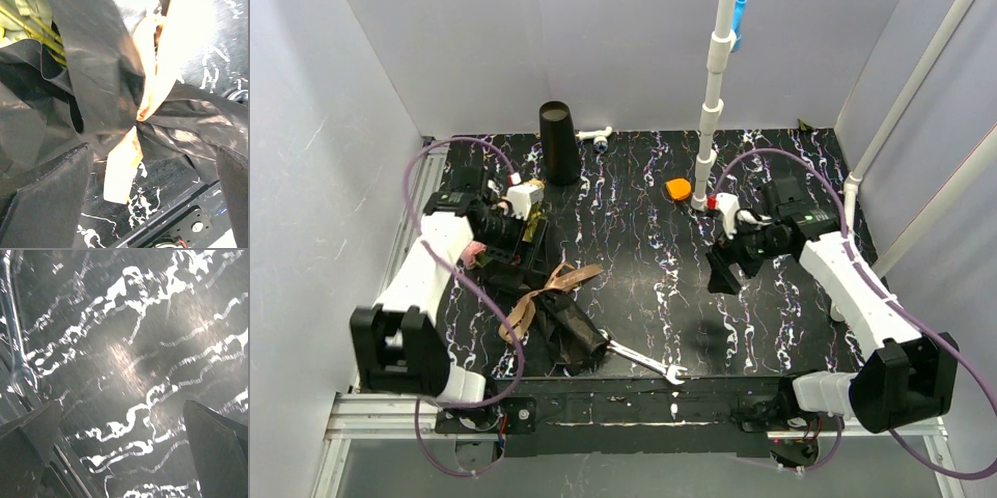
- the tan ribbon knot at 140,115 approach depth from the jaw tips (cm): 6
